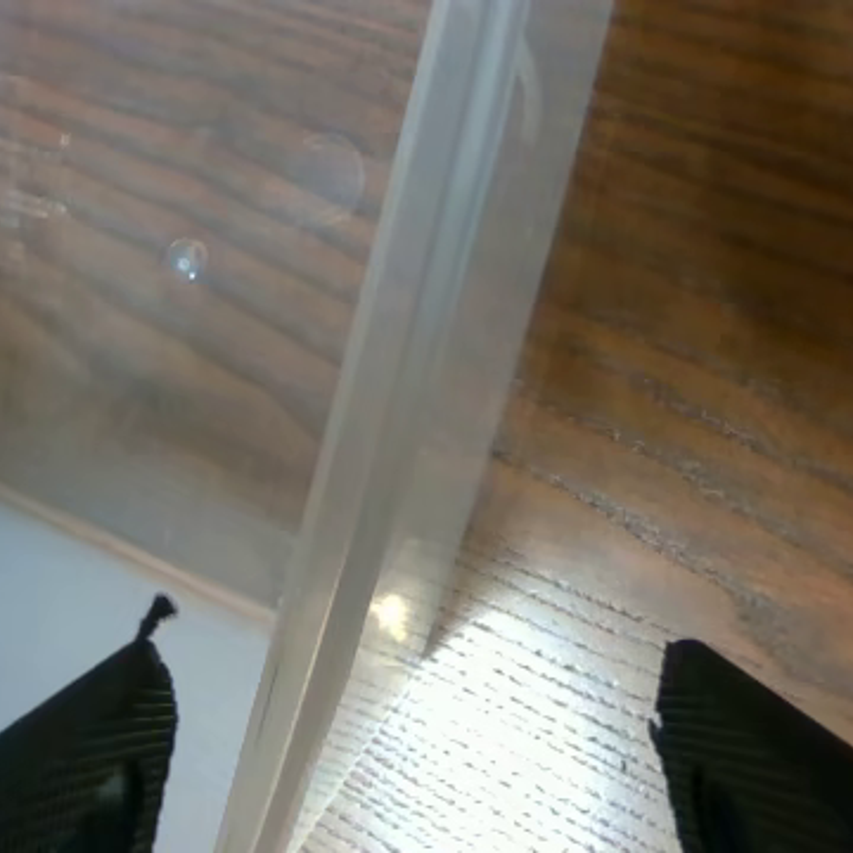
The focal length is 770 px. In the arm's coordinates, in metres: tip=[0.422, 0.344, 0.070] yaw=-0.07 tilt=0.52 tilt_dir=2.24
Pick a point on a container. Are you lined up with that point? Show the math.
Container: pixel (103, 252)
Spot straight below the gripper: (539, 566)
Gap right in the image ~ -0.117 m
Gap up in the image ~ 0.073 m
Image right, in the arm's axes = (cos(yaw), sin(yaw)) = (cos(-0.07), sin(-0.07)) = (0.998, -0.070)
Image up, in the arm's axes = (-sin(yaw), cos(yaw)) = (0.070, 0.998)
Move = gap right * image right + gap up * image up = -0.117 * (0.998, -0.070) + 0.073 * (0.070, 0.998) = (-0.112, 0.081) m
Target = tip + move = (0.422, 0.344) + (-0.112, 0.081) = (0.310, 0.425) m
Length of the move = sqrt((-0.112)**2 + 0.081**2) = 0.138 m
Lined up (within 0.02 m)? 0.138 >= 0.02, so no
